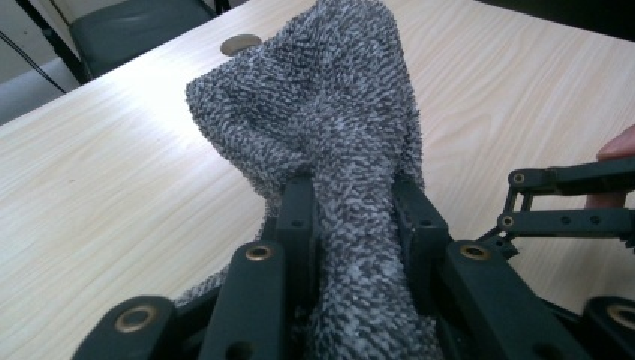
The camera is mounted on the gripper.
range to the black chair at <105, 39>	88 centimetres
